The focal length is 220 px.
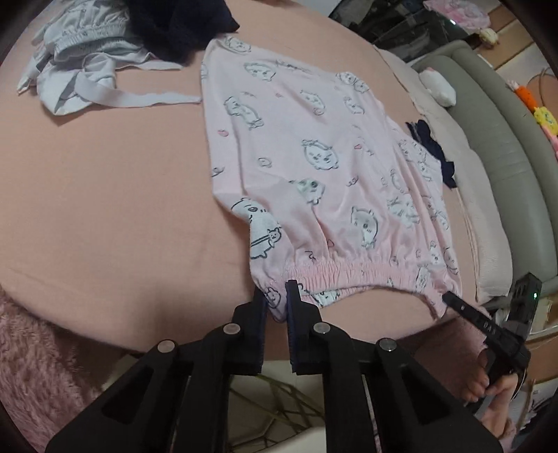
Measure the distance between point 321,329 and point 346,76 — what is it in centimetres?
33.5

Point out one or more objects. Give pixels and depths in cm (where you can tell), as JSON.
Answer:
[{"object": "grey padded headboard", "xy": [505, 156]}, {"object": "salmon sheet", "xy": [104, 192], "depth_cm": 9.9}, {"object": "navy garment", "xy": [174, 24]}]

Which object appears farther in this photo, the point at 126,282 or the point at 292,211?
the point at 292,211

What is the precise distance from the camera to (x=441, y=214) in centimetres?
24.6

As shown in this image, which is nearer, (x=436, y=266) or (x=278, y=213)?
(x=278, y=213)

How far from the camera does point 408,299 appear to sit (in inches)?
7.29

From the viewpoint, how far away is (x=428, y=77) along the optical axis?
69.6 centimetres

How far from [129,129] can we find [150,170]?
0.043m

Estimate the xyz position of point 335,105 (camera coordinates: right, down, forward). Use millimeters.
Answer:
(68, -152, 216)

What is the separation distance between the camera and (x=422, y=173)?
0.843 ft

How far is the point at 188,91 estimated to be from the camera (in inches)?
5.54

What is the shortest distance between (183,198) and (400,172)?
24.4 cm

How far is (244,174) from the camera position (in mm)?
141

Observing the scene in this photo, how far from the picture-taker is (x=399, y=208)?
207 mm

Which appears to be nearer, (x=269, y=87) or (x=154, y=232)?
(x=154, y=232)

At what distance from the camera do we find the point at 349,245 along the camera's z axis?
0.160 metres

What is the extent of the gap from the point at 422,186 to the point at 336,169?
6.10 inches

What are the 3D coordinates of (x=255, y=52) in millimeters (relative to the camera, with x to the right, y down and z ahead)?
(-27, -214, 186)
